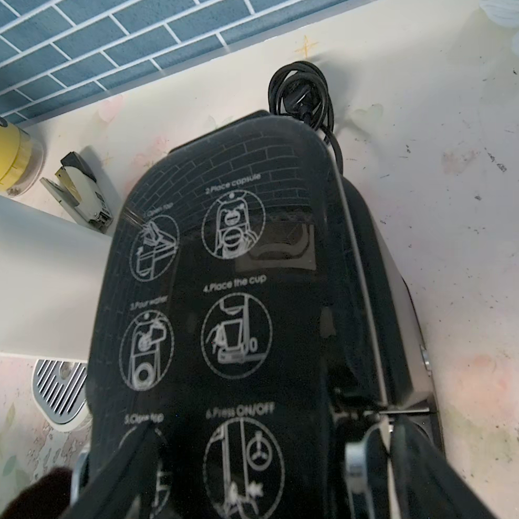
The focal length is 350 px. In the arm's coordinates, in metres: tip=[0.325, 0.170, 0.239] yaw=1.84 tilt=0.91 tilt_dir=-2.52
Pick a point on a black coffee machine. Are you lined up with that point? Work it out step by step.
Black coffee machine: pixel (262, 393)
Spot straight below the gripper: (267, 434)
Gap right in the image ~ 0.005 m
Gap up in the image ~ 0.009 m
Image right, in the arm's axes = (cos(yaw), sin(yaw)) = (cos(1.84), sin(1.84)) = (-0.266, 0.964)
Image up, in the arm's axes = (-sin(yaw), cos(yaw)) = (-0.964, -0.266)
Move = gap right * image right + gap up * image up = 0.005 * (-0.266, 0.964) + 0.009 * (-0.964, -0.266) = (-0.010, 0.002) m
New position = tip + move = (0.325, 0.170) + (-0.010, 0.002) = (0.315, 0.172) m
Length of the move = sqrt((-0.010)**2 + 0.002**2) = 0.010 m
Lined up (within 0.02 m)? 0.010 < 0.02, so yes
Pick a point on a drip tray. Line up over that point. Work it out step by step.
Drip tray: pixel (59, 378)
Spot straight below the gripper: (267, 434)
Gap right in the image ~ -0.353 m
Gap up in the image ~ 0.011 m
Image right, in the arm's axes = (cos(yaw), sin(yaw)) = (cos(1.84), sin(1.84)) = (-0.266, 0.964)
Image up, in the arm's axes = (-sin(yaw), cos(yaw)) = (-0.964, -0.266)
Move = gap right * image right + gap up * image up = -0.353 * (-0.266, 0.964) + 0.011 * (-0.964, -0.266) = (0.083, -0.343) m
New position = tip + move = (0.325, 0.170) + (0.083, -0.343) = (0.408, -0.173) m
Length of the move = sqrt(0.083**2 + (-0.343)**2) = 0.353 m
Already lined up (within 0.02 m)? 0.353 >= 0.02, so no
